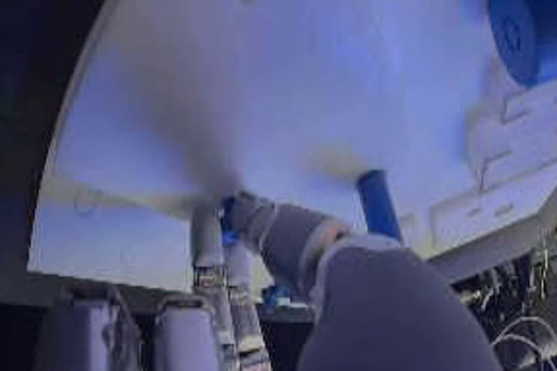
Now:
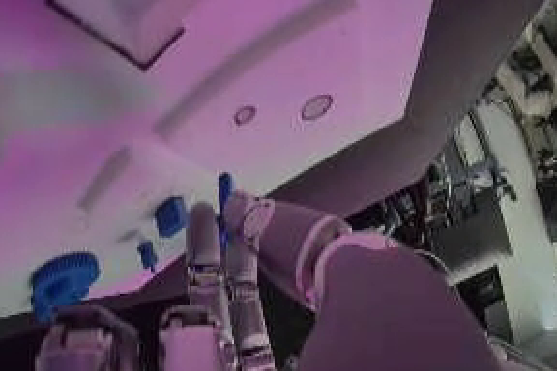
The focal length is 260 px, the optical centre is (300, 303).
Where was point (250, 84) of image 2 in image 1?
[486, 197]
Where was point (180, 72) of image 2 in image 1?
[466, 187]
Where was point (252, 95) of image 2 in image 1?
[482, 202]
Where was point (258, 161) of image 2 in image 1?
[456, 235]
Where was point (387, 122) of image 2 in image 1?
[527, 215]
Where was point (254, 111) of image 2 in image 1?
[477, 209]
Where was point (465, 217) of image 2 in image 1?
out of view
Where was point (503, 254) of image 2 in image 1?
out of view
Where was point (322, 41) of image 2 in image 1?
[523, 181]
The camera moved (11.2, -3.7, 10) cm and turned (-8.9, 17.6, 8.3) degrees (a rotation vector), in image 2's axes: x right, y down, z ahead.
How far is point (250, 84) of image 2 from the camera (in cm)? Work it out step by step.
Same point in image 1: (486, 197)
Lens distortion: too large to triangulate
Estimated depth ~ 11.1 cm
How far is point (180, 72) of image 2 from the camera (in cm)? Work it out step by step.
Same point in image 1: (466, 187)
Lens distortion: too large to triangulate
Estimated depth ~ 8.7 cm
